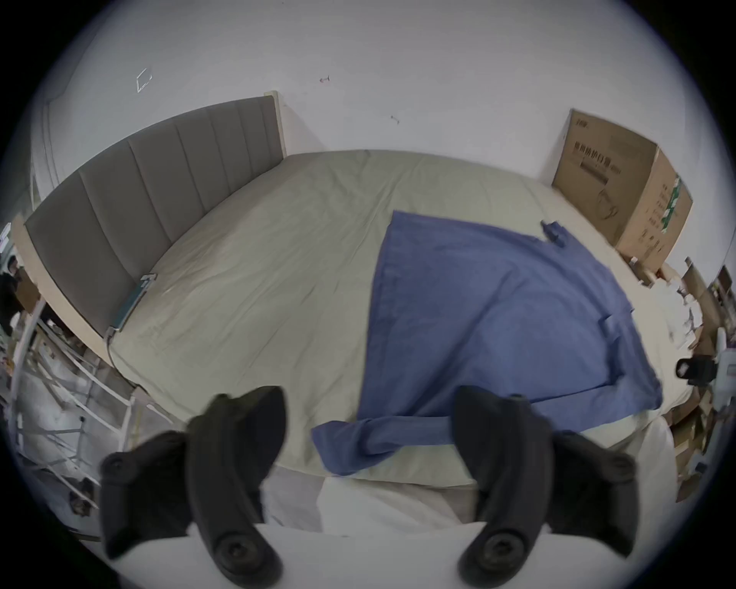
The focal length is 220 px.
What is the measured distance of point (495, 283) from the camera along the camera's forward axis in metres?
0.325

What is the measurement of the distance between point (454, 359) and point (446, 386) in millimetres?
38

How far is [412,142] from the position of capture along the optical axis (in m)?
0.887

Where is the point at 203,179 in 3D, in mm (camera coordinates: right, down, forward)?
(-523, -369, 498)

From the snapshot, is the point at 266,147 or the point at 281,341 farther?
the point at 266,147

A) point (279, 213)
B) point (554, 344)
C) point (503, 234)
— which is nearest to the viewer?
point (554, 344)

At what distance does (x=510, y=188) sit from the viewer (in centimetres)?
64.8

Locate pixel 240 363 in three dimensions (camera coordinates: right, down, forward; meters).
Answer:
(-0.160, 0.085, 0.235)

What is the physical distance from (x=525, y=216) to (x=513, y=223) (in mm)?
97

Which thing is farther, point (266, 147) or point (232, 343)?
point (266, 147)

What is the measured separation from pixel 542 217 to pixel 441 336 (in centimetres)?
59.9

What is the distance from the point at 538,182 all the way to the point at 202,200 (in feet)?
4.793

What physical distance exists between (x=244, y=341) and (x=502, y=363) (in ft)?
1.110

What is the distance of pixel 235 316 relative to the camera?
0.283 m

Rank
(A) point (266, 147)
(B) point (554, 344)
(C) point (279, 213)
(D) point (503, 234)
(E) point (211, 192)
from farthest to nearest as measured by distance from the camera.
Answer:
(A) point (266, 147) → (E) point (211, 192) → (C) point (279, 213) → (D) point (503, 234) → (B) point (554, 344)

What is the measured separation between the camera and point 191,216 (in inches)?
19.46

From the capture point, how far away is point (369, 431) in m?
0.164

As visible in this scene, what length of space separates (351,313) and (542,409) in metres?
0.283

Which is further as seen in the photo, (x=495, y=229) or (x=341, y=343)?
(x=495, y=229)

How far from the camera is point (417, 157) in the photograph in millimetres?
830

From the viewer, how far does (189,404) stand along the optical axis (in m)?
0.191

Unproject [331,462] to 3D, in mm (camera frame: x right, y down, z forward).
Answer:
(-31, 139, 146)

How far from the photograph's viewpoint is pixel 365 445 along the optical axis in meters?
0.157
